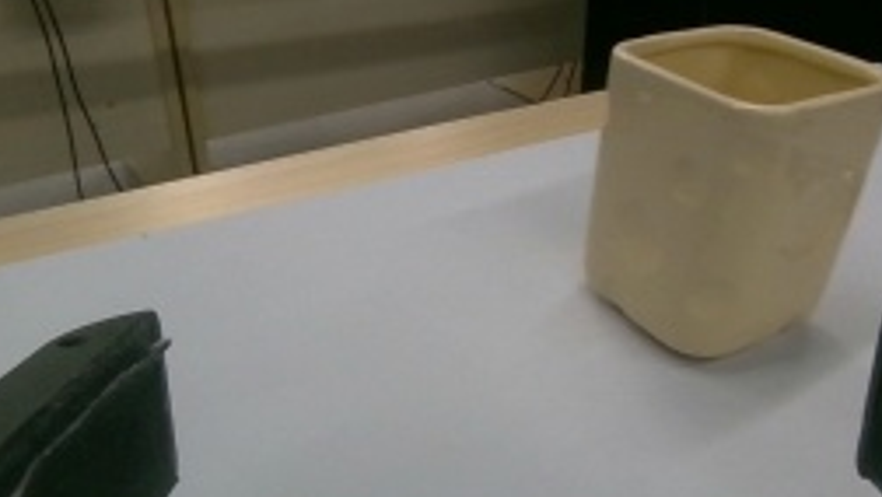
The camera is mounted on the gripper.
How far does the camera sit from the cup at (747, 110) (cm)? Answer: Approx. 24.1 centimetres
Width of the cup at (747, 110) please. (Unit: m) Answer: Approx. 0.096 metres
